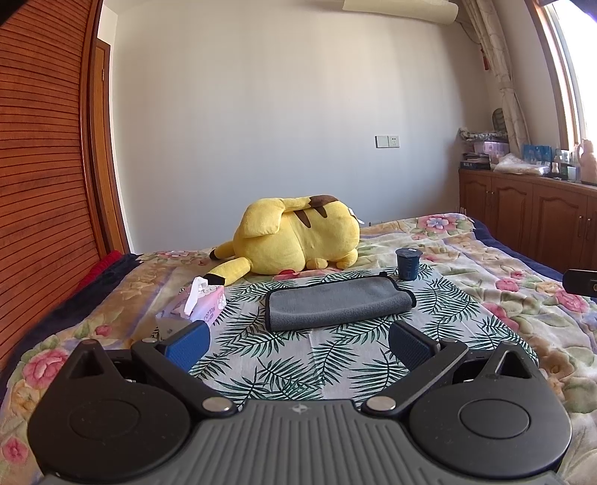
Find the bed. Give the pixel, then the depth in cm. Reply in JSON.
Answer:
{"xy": [496, 299], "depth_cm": 52.7}

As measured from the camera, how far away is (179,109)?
1.523 metres

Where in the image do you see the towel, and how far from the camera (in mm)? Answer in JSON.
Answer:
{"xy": [338, 304], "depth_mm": 546}

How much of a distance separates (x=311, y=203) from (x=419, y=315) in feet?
1.541

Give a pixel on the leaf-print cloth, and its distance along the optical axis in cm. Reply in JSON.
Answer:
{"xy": [299, 358], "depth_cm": 41.1}

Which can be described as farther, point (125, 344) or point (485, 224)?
point (485, 224)

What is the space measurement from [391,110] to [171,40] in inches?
64.64

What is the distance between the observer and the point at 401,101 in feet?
5.230

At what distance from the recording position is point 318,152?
5.544 ft

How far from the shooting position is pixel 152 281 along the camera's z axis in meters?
0.752

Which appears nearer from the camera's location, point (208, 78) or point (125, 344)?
point (125, 344)

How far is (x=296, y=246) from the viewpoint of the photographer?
2.611 feet

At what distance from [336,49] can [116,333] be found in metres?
1.947

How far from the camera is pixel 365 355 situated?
402 millimetres

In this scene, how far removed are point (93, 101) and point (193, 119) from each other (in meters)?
0.954

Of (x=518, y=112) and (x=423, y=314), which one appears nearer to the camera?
(x=423, y=314)

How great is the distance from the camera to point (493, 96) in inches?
58.79

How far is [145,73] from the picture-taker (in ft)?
4.593

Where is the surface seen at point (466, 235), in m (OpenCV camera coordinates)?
(0.642, -0.093, 0.949)

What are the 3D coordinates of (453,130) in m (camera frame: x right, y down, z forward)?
(1.106, -0.943, 1.655)
